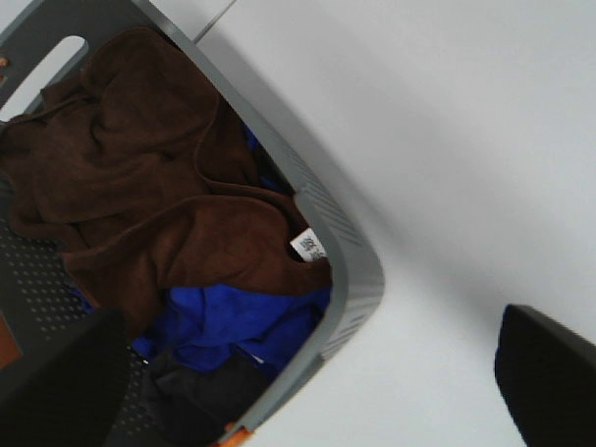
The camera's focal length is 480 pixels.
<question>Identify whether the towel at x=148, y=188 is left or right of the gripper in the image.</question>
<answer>left</answer>
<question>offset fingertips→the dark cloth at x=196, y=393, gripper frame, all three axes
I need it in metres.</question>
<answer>left by 0.097, then down by 0.225, then forward by 0.243</answer>
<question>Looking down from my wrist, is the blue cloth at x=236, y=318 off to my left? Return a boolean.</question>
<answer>true</answer>
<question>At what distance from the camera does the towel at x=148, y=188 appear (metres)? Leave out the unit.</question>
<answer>0.446</answer>
